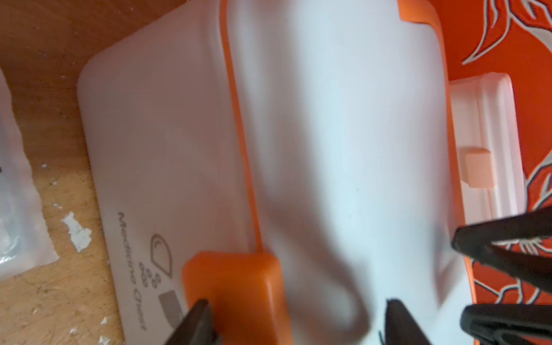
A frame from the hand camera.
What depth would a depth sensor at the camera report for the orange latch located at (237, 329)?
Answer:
10.2cm
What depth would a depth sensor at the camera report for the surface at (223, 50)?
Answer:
9.5cm
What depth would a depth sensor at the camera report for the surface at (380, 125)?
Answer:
11.4cm
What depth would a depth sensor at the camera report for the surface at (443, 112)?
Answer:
17.3cm
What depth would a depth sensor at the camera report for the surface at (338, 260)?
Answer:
9.7cm
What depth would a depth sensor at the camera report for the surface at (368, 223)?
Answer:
10.5cm
